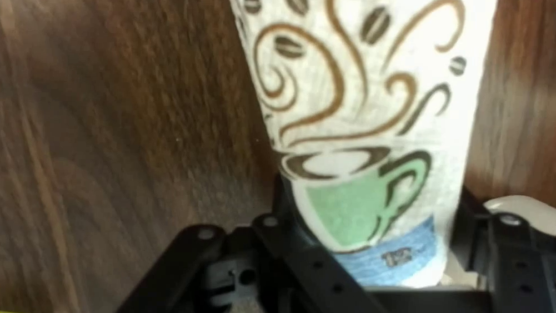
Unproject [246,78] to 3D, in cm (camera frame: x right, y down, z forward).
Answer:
(-1.3, -3.2, 16.8)

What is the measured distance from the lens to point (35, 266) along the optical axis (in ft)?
0.55

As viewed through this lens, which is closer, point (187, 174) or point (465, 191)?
point (465, 191)

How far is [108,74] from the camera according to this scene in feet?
0.50

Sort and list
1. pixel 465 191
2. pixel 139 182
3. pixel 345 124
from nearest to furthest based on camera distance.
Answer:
pixel 345 124 → pixel 465 191 → pixel 139 182

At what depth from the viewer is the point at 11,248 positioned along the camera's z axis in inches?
6.45

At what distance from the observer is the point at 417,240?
13.3cm

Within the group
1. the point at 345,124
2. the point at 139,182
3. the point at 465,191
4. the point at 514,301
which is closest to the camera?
the point at 514,301

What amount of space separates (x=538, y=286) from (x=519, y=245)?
0.02m

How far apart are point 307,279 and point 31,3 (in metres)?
0.13

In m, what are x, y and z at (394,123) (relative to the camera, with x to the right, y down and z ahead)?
(0.030, -0.008, 0.103)

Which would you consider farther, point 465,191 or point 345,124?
point 465,191

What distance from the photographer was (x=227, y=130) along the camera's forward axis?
17.2 cm

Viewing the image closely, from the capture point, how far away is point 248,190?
184 mm

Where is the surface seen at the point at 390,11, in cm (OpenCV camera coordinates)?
(2.4, -3.1, 8.4)

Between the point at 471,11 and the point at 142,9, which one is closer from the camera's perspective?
the point at 471,11

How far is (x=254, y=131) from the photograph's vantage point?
0.576 ft

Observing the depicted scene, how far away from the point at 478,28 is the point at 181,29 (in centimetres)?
10.6

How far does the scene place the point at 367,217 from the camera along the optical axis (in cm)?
12.4

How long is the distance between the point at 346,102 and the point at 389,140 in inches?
0.66

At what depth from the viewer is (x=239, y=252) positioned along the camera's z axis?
11.6 cm

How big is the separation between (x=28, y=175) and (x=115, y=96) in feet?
0.14

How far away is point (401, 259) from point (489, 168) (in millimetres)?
111
